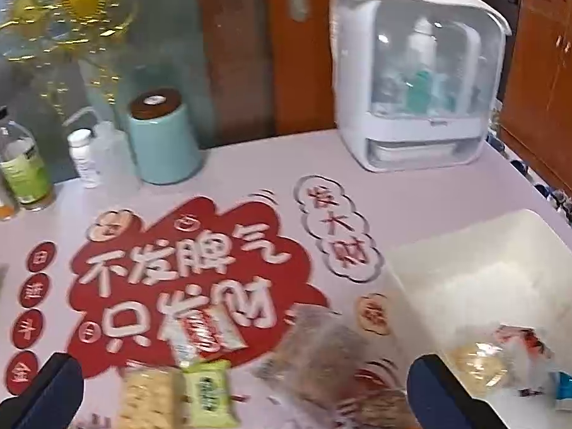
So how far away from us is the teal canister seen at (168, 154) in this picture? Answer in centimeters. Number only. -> 60
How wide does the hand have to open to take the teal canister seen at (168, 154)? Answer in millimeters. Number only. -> 100
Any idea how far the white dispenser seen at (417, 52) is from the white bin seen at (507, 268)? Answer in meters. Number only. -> 0.34
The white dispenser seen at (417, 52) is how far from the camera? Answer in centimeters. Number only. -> 49
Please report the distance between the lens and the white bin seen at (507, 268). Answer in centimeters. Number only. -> 44
